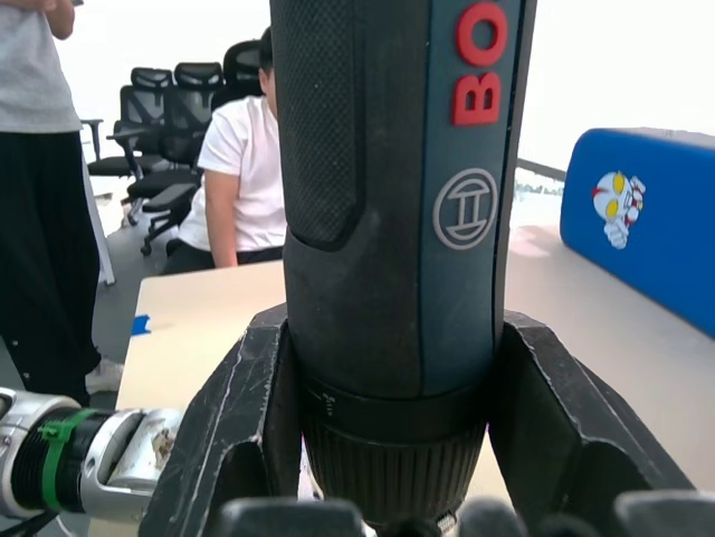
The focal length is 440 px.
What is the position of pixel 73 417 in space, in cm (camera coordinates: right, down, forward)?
(-16.9, 9.1, 25.6)

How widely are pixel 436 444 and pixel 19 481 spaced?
271 mm

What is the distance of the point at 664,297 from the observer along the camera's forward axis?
523 millimetres

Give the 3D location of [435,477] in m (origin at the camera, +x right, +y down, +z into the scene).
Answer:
(0.013, 0.038, 0.077)

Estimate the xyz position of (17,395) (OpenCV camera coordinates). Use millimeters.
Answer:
(-211, 81, 267)

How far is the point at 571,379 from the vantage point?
0.207 ft

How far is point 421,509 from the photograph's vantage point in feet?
0.265

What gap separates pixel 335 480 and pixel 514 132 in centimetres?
6.7

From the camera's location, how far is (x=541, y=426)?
2.49 inches

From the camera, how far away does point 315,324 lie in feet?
0.224

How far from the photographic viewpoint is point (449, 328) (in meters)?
0.065

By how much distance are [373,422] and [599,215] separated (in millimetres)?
660

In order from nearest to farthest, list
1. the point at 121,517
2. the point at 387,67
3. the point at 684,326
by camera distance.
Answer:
the point at 387,67, the point at 121,517, the point at 684,326

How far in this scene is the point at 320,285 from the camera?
6.5 cm

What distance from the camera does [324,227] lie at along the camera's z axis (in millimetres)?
62

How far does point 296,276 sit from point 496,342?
3.5 cm

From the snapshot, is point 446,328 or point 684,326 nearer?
point 446,328

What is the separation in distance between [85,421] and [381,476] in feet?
0.815

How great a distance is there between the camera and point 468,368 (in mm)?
70

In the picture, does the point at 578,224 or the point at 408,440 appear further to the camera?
the point at 578,224

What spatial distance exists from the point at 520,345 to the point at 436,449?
2.2 cm

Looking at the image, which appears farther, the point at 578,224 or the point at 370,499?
the point at 578,224

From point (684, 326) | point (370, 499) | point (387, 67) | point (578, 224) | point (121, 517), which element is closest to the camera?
point (387, 67)
